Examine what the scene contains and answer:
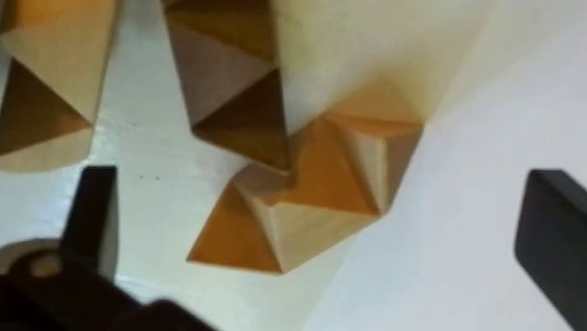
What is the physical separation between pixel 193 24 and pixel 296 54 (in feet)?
0.115

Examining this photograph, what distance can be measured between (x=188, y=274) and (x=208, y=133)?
0.075m

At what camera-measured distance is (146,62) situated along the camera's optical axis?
17.7cm

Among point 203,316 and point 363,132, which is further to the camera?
point 203,316

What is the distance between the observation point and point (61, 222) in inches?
8.40

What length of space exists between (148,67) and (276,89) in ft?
0.104

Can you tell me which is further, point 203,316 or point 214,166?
point 203,316

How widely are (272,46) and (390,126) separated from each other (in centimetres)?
4.4

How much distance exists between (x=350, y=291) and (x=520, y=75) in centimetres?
8.7

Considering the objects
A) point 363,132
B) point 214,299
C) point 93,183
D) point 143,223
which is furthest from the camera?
point 214,299

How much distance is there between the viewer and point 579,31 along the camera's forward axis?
0.176 meters

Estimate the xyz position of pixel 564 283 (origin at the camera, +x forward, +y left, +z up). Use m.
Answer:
(0.153, -0.050, -0.022)

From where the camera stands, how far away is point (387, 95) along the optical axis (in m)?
0.187

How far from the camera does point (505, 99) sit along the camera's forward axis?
7.43 inches

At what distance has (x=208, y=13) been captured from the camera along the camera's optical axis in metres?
0.150

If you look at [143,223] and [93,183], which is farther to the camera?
[143,223]

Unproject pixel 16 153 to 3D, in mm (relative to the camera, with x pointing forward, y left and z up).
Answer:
(164, 63, 2)

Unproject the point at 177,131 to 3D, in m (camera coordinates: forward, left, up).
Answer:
(0.192, 0.030, 0.009)

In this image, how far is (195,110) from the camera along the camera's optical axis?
0.533 ft

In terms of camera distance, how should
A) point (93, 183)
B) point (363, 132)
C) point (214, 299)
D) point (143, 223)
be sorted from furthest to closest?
point (214, 299)
point (143, 223)
point (363, 132)
point (93, 183)

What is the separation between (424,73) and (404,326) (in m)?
0.098

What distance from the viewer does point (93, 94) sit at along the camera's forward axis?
6.10 inches

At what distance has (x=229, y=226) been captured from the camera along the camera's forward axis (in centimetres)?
19.7
